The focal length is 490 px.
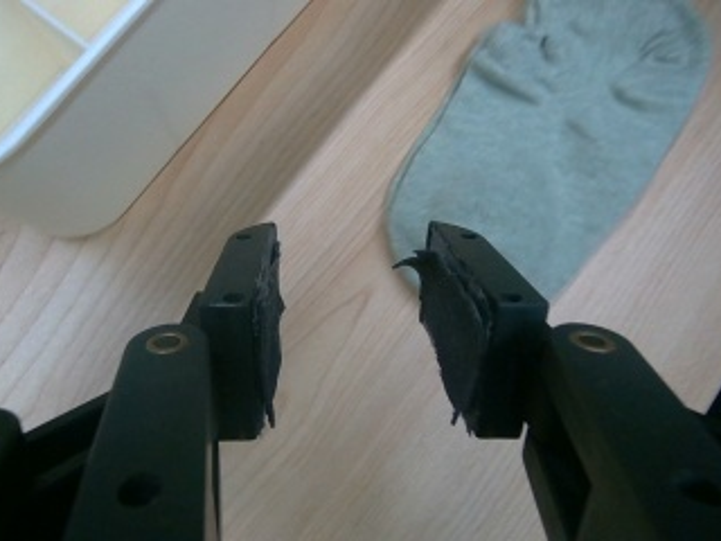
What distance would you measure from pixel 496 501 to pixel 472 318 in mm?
119

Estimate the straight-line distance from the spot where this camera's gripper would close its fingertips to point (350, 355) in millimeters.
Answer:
70

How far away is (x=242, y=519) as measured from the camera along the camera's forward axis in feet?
0.535

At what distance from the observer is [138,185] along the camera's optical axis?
6.71 inches

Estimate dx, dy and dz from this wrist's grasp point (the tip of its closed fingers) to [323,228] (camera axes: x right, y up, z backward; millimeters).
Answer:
(-15, 22, -73)

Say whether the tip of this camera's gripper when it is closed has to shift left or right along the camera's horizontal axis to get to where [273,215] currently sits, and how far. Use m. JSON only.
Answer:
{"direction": "left", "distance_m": 0.034}

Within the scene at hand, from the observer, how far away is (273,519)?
6.47 inches

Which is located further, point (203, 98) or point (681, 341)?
point (681, 341)

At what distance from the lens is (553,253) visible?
0.619ft

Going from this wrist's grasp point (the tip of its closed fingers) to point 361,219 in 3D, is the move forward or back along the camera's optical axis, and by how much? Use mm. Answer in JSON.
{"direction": "forward", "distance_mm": 76}

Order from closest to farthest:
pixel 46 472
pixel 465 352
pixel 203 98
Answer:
pixel 46 472, pixel 465 352, pixel 203 98

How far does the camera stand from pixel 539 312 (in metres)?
0.080

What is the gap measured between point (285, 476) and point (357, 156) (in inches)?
4.80

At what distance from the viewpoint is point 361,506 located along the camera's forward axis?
6.65 inches

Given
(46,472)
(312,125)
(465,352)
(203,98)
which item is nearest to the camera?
(46,472)

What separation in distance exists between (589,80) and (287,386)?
0.174 m

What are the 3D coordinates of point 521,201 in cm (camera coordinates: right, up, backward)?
(6.0, 2.6, -18.8)

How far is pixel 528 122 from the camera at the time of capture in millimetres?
203

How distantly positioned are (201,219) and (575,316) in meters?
0.146

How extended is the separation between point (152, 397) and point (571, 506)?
0.058m

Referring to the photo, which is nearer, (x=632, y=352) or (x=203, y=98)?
(x=632, y=352)

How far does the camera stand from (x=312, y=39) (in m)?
0.201

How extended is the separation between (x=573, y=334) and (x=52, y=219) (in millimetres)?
147

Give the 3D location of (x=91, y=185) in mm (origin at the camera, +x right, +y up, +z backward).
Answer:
(-83, 26, -143)

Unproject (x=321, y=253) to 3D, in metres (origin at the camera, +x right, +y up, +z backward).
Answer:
(-0.015, 0.006, -0.184)

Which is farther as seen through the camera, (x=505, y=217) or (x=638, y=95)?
(x=638, y=95)

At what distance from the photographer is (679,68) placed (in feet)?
0.707
